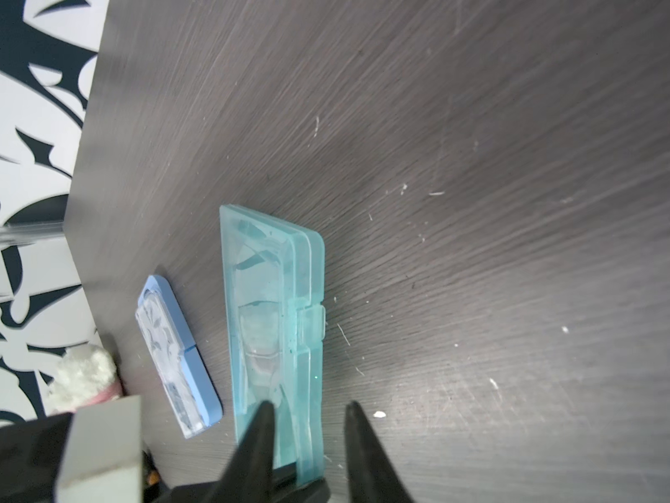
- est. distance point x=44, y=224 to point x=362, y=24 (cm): 91.5
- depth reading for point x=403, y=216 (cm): 16.7
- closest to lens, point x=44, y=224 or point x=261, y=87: point x=261, y=87
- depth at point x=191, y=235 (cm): 31.6
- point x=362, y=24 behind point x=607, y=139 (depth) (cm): 4.6
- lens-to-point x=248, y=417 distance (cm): 14.6
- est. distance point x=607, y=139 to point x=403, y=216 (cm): 8.5
